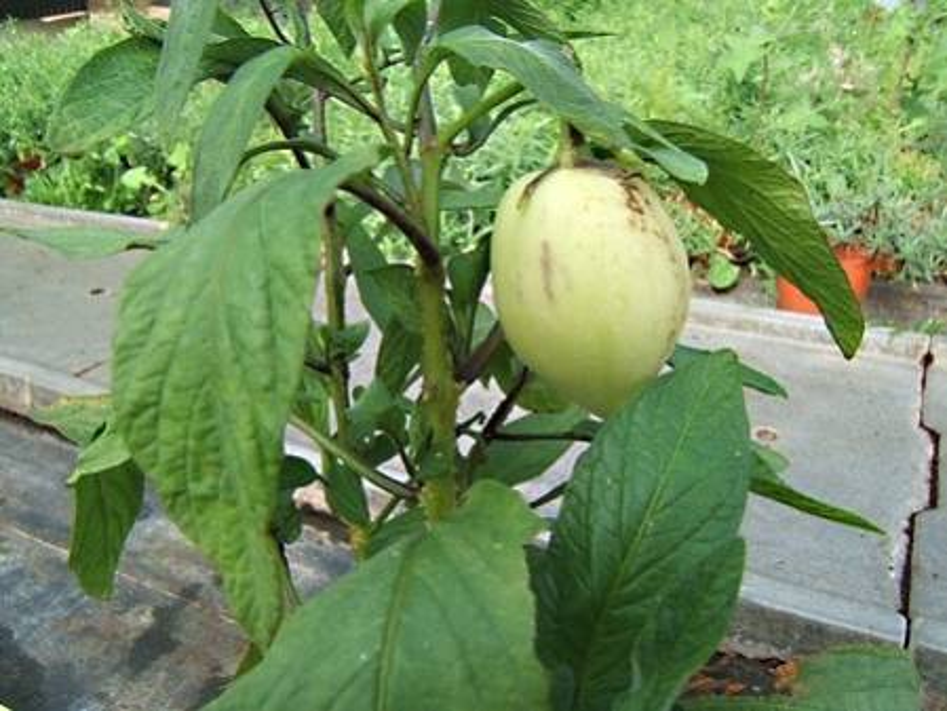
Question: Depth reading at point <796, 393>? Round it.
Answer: approximately 178 cm

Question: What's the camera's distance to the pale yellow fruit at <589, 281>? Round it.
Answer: approximately 74 cm

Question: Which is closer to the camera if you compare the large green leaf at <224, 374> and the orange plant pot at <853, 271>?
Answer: the large green leaf

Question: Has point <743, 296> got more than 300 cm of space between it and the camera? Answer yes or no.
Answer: no

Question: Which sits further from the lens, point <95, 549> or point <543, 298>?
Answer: point <95, 549>

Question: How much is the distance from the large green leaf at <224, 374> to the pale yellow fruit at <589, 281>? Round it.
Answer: approximately 15 cm

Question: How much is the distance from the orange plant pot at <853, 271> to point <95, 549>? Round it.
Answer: approximately 119 cm

